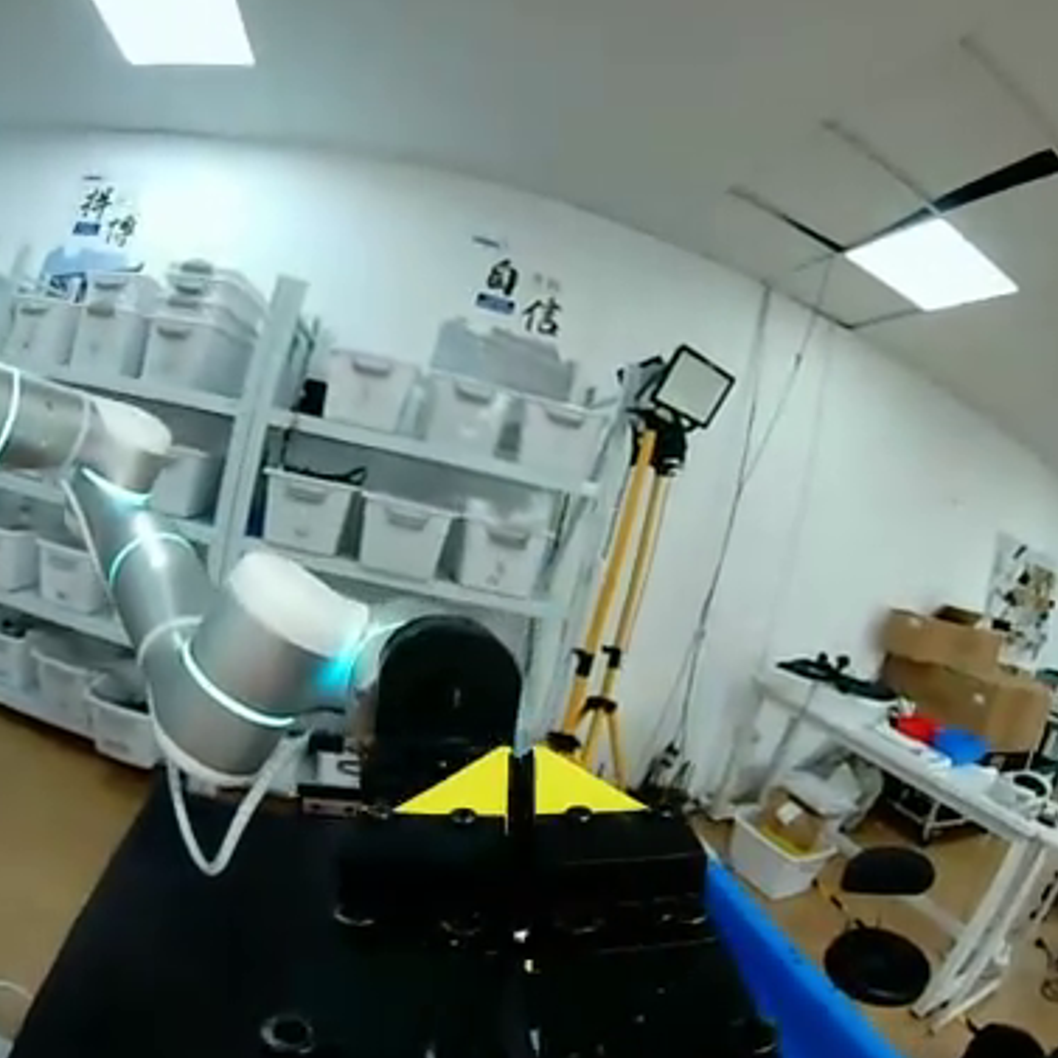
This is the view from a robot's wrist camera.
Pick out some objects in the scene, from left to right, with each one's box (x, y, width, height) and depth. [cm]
- white plastic storage bin: [36, 536, 71, 76], 161.9 cm
- white plastic storage bin: [70, 306, 76, 73], 156.6 cm
- white plastic storage bin: [87, 671, 73, 98], 156.1 cm
- white plastic storage bin: [143, 300, 112, 96], 163.3 cm
- white plastic storage bin: [152, 446, 73, 73], 171.3 cm
- white plastic storage bin: [264, 469, 92, 87], 172.2 cm
- white plastic storage bin: [323, 348, 95, 84], 176.7 cm
- white plastic storage bin: [359, 491, 98, 87], 177.0 cm
- white plastic storage bin: [427, 373, 87, 84], 187.4 cm
- white plastic storage bin: [457, 516, 93, 82], 186.1 cm
- white plastic storage bin: [519, 399, 90, 81], 192.1 cm
- white plastic storage bin: [730, 808, 103, 93], 187.9 cm
- black stool: [822, 848, 113, 159], 101.7 cm
- cardboard box: [881, 609, 124, 62], 277.1 cm

